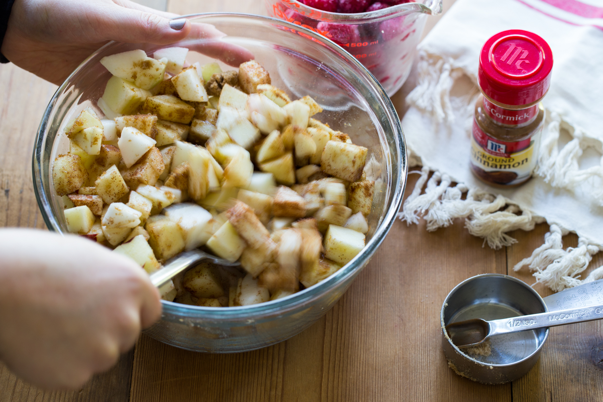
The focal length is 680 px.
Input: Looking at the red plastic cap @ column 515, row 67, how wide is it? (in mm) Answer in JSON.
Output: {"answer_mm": 47}
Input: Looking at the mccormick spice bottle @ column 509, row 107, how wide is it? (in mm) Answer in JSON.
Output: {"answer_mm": 43}
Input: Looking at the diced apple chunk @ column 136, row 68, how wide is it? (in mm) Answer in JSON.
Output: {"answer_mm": 21}
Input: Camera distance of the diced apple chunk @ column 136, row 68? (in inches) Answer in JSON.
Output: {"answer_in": 16.9}
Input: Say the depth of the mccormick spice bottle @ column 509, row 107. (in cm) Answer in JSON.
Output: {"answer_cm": 41.9}
